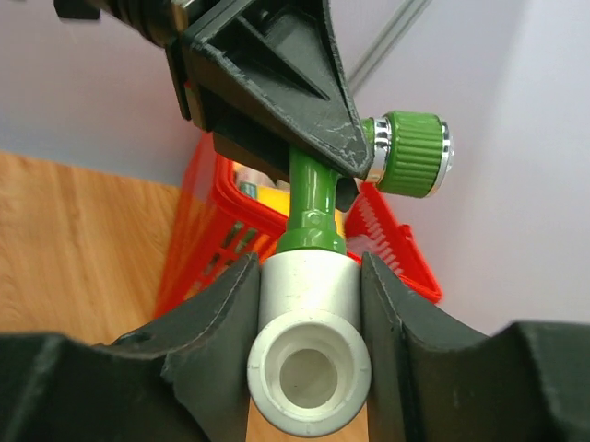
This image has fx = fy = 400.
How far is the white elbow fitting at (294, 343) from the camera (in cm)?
10.9
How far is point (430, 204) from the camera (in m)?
0.724
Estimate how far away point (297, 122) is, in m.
0.158
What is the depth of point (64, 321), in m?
0.426
